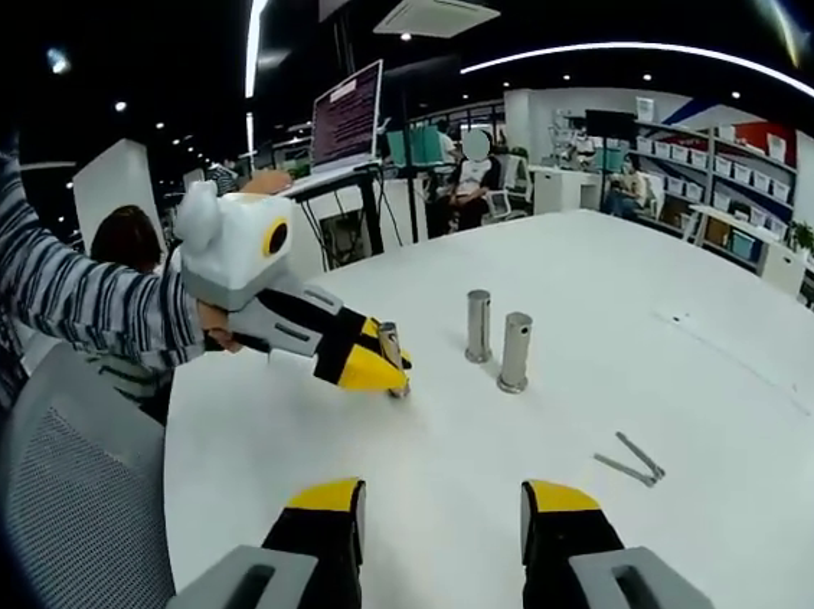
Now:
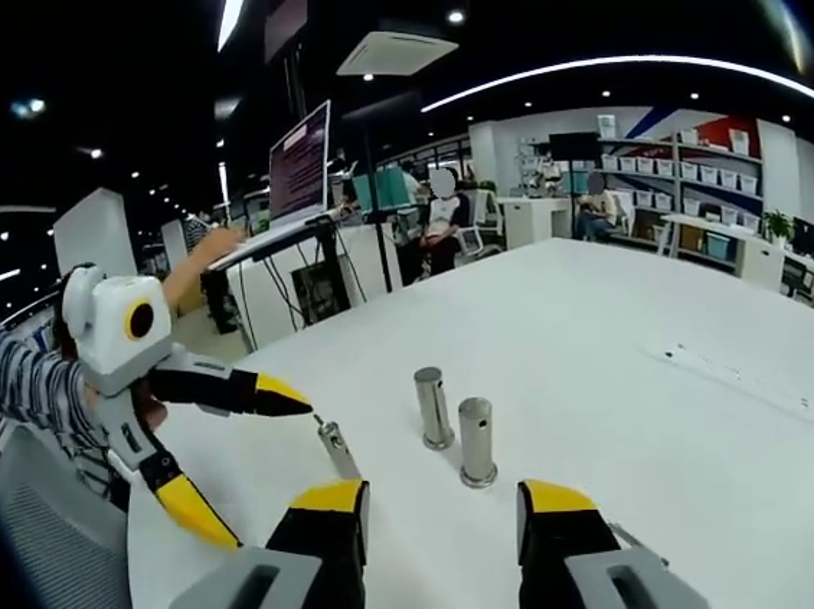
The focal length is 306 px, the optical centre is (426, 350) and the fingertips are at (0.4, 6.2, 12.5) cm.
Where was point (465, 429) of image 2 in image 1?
[508, 336]
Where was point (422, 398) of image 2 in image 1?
[471, 314]
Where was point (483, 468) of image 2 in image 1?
[517, 375]
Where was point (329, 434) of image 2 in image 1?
[386, 331]
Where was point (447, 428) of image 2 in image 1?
[487, 345]
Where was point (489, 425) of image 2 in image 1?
[528, 335]
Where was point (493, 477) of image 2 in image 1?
[523, 386]
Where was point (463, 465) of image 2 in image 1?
[500, 373]
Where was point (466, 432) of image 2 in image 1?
[508, 339]
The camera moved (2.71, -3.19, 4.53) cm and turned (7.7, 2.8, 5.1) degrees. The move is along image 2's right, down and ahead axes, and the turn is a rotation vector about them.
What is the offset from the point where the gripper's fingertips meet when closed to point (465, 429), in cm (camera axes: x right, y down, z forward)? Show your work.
In image 1: (508, 336)
Lens distortion: small
Without the rotation = (508, 336) rotated by (-7.7, -2.8, -5.1) degrees = (493, 371)
Shift in y = 371 - 429 = -58 px
Pixels from centre = 371 - 350 = 21 px
Depth = (focal length × move down - pixels from centre × move ahead) / shift = (306 × (-3.19) - 21 × 4.53) / (-58) = (-976.14 - 95.13) / (-58) = -1071.27 / (-58) = 18.5 cm
Right of the camera ≈ 2.5 cm
Down from the camera ≈ 4.9 cm
Offset = (right, down, depth) - fingertips = (2.5, 4.9, 18.5) - (0.4, 6.2, 12.5) = (2.1, -1.3, 6.0) cm
Would closing now pinch that exact spot? no
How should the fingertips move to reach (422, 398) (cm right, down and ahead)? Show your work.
In image 1: (471, 314)
Lens distortion: small
Without the rotation = (471, 314) rotated by (-7.7, -2.8, -5.1) degrees = (454, 352)
Shift in y = 352 - 398 = -46 px
Pixels from centre = 352 - 350 = 2 px
Depth = (focal length × move down - pixels from centre × move ahead) / shift = (306 × (-3.19) - 2 × 4.53) / (-46) = (-976.14 - 9.06) / (-46) = -985.2 / (-46) = 21.4 cm
Right of the camera = (x - centre x) × depth / focal length = (422 - 426) × 21.4 / 306 = -0.3 cm
Down from the camera = (y - centre y) × depth / focal length = (398 - 350) × 21.4 / 306 = 3.4 cm
Offset = (right, down, depth) - fingertips = (-0.3, 3.4, 21.4) - (0.4, 6.2, 12.5) = (-0.7, -2.8, 8.9) cm
Would closing now pinch that exact spot? no
